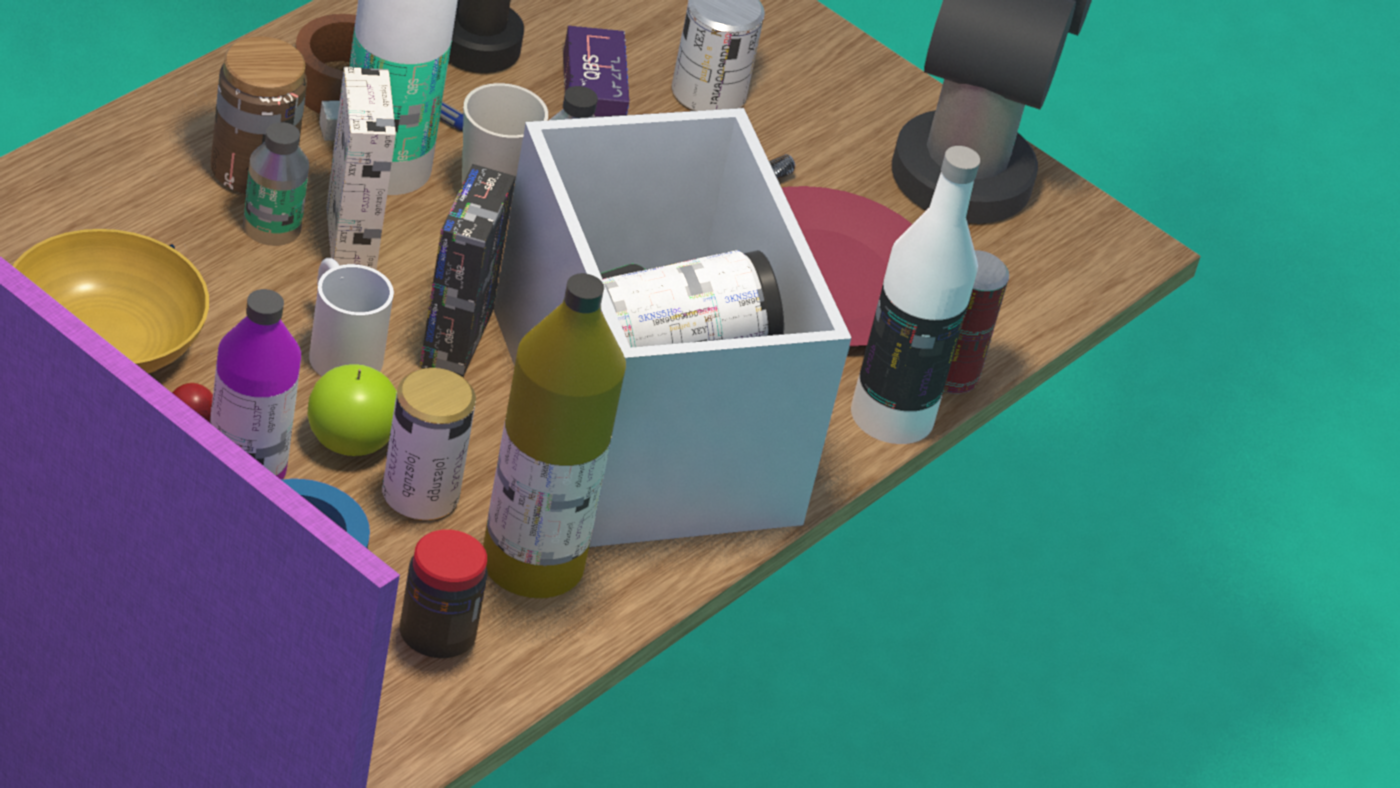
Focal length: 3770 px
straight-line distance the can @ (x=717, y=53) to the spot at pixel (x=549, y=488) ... 2 feet.
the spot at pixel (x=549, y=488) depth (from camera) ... 10 feet.
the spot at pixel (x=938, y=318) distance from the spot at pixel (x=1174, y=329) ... 5 feet.
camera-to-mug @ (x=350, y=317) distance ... 11 feet.
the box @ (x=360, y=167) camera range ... 11 feet.
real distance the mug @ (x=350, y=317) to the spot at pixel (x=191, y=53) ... 6 feet.
